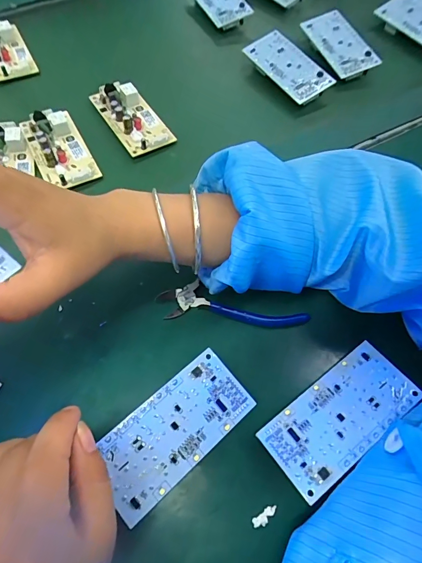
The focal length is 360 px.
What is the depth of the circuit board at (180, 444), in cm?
25.2
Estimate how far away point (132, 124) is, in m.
0.390
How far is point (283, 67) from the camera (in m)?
0.431
